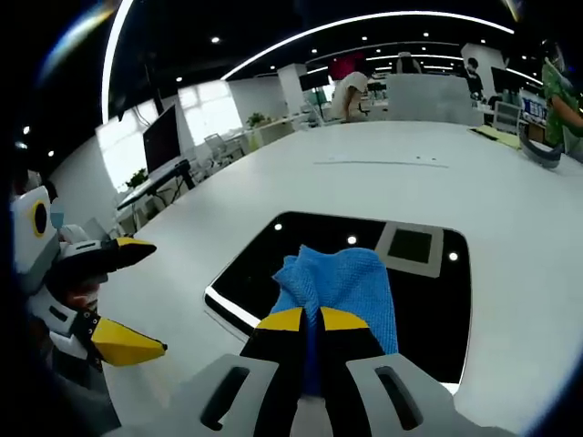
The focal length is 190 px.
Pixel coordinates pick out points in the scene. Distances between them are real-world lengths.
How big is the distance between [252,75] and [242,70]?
0.596 meters

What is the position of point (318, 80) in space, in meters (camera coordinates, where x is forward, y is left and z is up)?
(2.960, -0.314, 2.776)

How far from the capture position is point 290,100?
5254mm

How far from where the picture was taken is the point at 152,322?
0.153m

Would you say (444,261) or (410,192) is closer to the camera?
(444,261)

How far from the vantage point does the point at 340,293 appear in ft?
0.386

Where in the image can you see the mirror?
(273, 255)

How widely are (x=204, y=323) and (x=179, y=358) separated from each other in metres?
0.046

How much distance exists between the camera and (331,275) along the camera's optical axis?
127 mm

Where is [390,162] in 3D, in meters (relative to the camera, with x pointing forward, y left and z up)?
(0.339, -0.175, 0.121)

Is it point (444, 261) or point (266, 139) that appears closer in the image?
point (444, 261)

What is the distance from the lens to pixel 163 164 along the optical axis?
637 millimetres

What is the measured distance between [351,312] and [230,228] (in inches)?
9.07

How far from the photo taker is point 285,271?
0.136m

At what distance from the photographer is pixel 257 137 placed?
3.412 m

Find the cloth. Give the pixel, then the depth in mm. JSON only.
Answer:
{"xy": [342, 287], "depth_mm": 120}

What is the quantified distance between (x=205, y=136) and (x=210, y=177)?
447.9cm

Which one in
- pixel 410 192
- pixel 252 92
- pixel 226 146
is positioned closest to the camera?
pixel 410 192

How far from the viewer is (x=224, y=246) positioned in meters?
0.247
